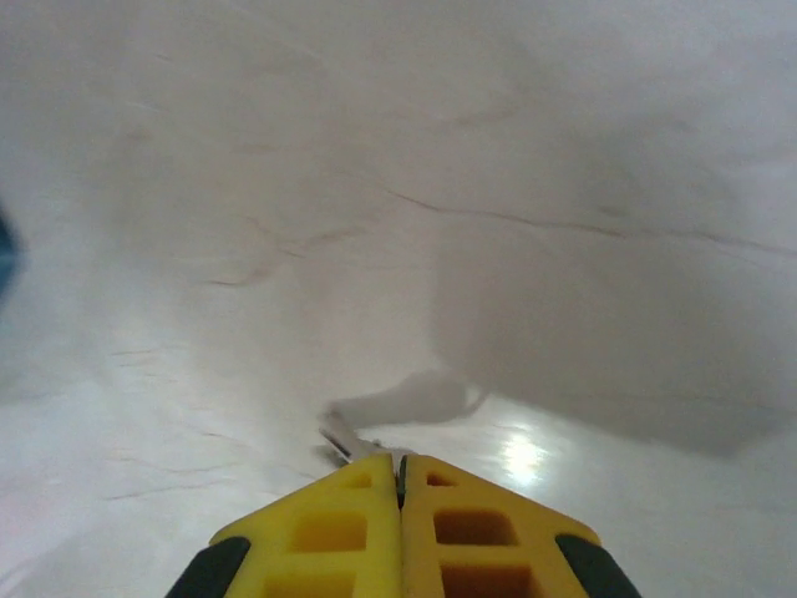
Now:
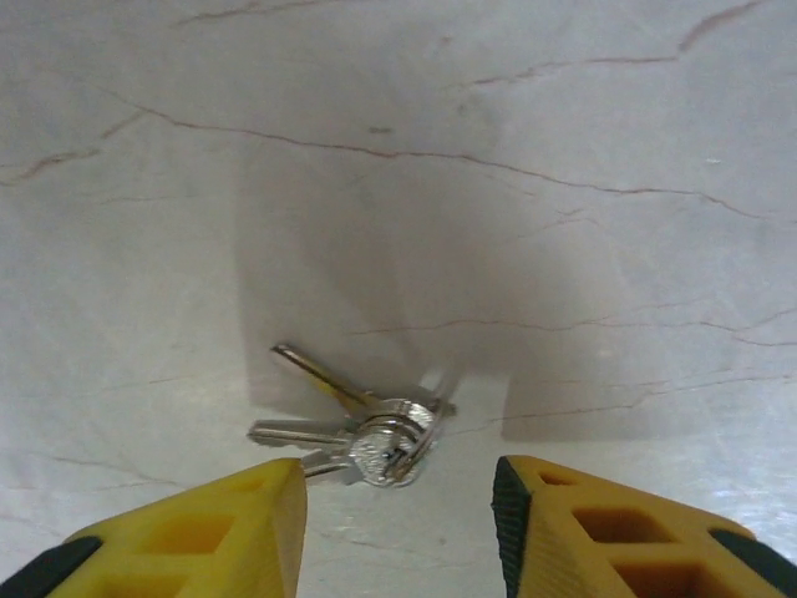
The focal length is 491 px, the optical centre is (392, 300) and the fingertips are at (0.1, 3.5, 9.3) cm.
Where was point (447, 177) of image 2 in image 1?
[680, 253]
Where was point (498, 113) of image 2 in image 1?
[739, 192]
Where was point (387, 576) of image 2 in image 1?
out of view
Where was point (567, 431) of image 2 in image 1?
out of view
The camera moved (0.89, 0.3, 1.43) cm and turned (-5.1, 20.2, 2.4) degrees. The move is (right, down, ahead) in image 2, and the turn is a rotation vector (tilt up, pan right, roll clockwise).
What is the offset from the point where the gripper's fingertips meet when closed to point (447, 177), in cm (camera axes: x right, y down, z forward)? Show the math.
Match in image 1: (680, 253)
Lens distortion: small, but the shift is too small to rely on once the turn is undone
Estimated depth ≈ 8.6 cm
Right of the camera = (x - centre x) * depth / focal length = (447 - 392) * 8.6 / 491 = 1.0 cm
Down from the camera = (y - centre y) * depth / focal length = (177 - 300) * 8.6 / 491 = -2.2 cm
Offset = (right, down, depth) - fingertips = (1.0, -2.2, 8.6) - (0.1, 3.5, 9.3) = (0.9, -5.7, -0.7) cm
Between the fingers? no
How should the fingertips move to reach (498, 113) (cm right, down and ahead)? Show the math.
Match in image 1: (739, 192)
Lens distortion: small
Corrected for the turn = (739, 192) rotated by (5.1, -20.2, -2.4) degrees = (524, 156)
Disparity in y = 156 - 113 = 43 px
Pixels from centre = 156 - 300 = -144 px
Depth = (focal length * move down - pixels from centre * move ahead) / disparity = (491 * 0.3 - (-144) * 1.43) / 43 = (147.3 - (-205.92)) / 43 = 353.22 / 43 = 8.2 cm
Right of the camera = (x - centre x) * depth / focal length = (498 - 392) * 8.2 / 491 = 1.8 cm
Down from the camera = (y - centre y) * depth / focal length = (113 - 300) * 8.2 / 491 = -3.1 cm
Offset = (right, down, depth) - fingertips = (1.8, -3.1, 8.2) - (0.1, 3.5, 9.3) = (1.7, -6.6, -1.1) cm
Between the fingers? no
